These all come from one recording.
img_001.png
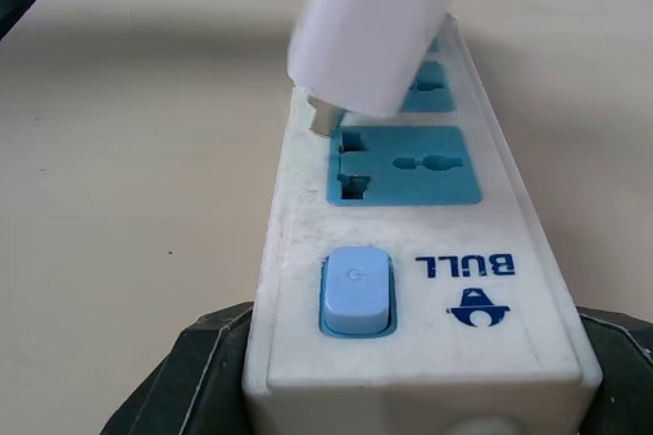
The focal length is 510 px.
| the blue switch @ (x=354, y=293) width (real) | 1.1 centimetres. |
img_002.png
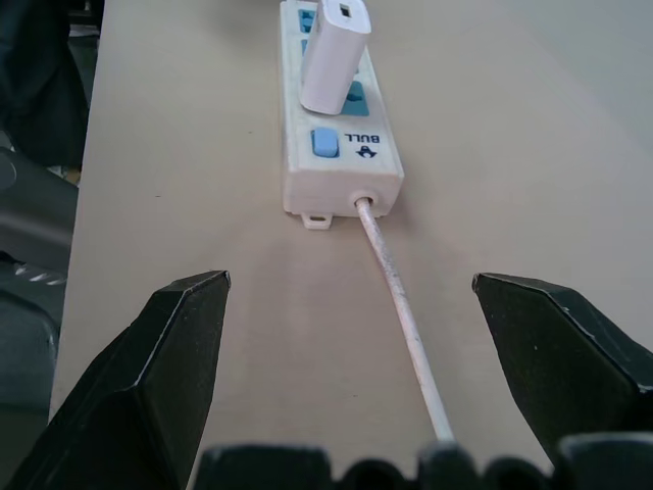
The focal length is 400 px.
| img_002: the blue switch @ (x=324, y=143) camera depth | 19.0 centimetres. |
